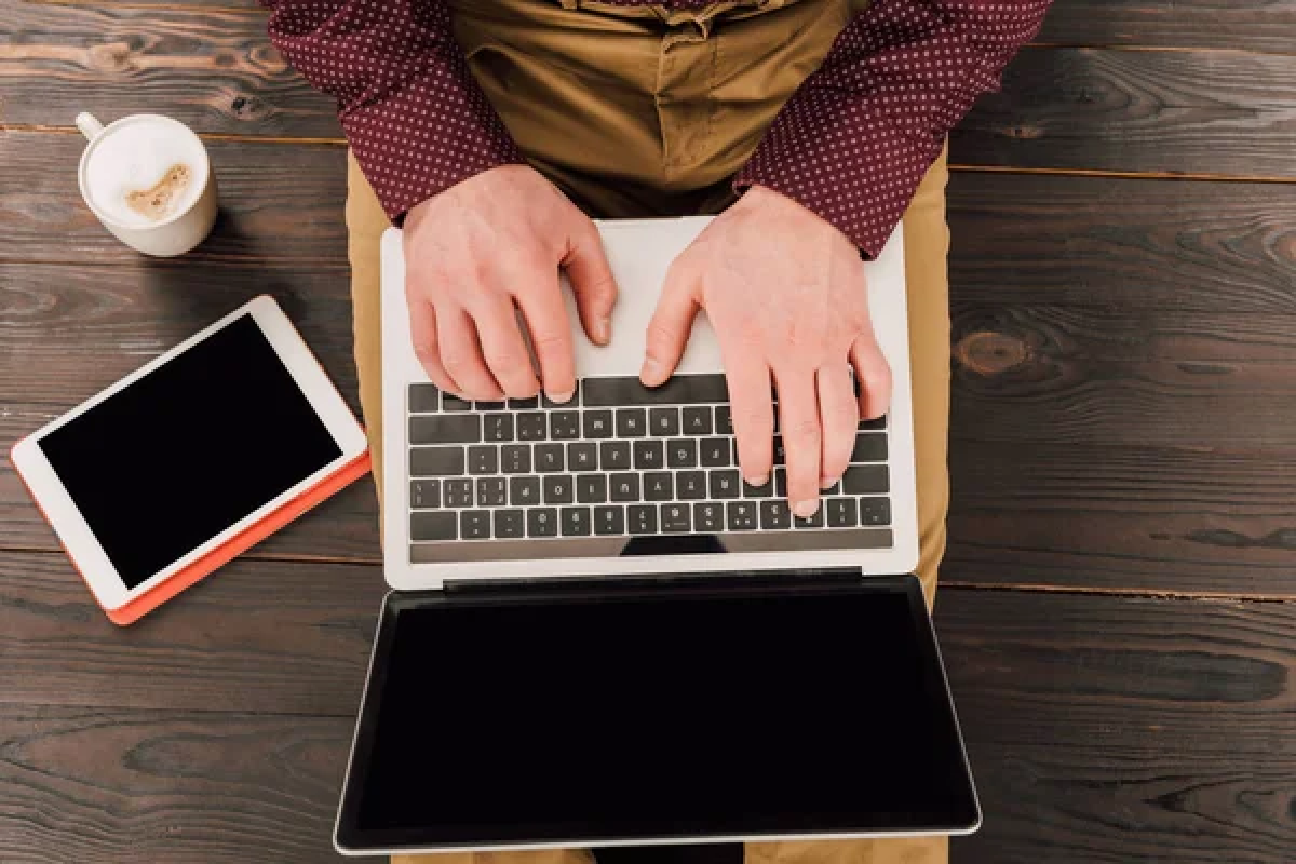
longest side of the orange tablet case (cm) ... 21
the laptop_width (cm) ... 31
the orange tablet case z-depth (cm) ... 102
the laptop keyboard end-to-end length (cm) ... 26
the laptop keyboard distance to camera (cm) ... 78
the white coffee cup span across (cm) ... 9
